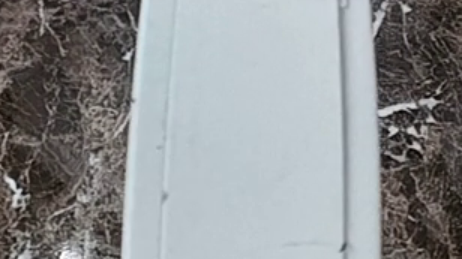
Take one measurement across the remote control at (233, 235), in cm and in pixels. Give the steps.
Actual span ≈ 3.4 cm
Opposite edges: (122, 235), (380, 235)
Span in the image = 380 - 122 = 258 px
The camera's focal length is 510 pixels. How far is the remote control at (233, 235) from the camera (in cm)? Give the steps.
Distance = focal length × actual span / span in the image = 510 × 3.4 / 258 = 6.7 cm
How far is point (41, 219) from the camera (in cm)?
28.1
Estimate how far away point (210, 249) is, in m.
0.066
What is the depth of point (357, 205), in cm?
6.6
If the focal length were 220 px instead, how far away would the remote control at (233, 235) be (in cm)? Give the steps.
Distance = focal length × actual span / span in the image = 220 × 3.4 / 258 = 2.9 cm
